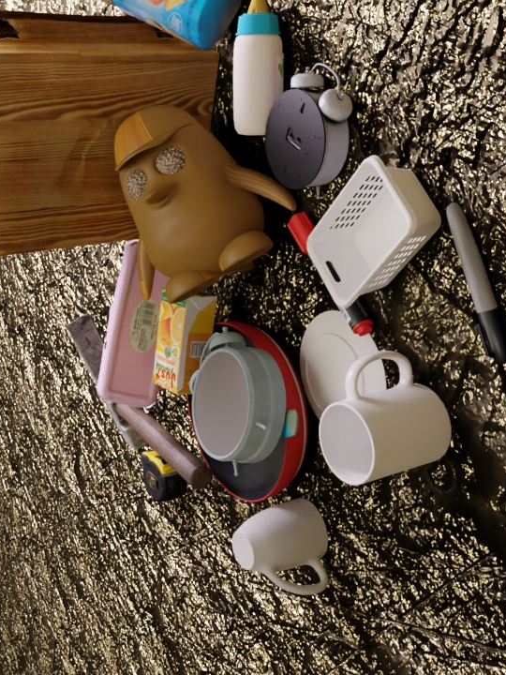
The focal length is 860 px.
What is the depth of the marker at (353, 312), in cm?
85.4
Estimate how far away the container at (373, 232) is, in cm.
76.7
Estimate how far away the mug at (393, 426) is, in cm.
76.8
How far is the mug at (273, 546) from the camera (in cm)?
94.8
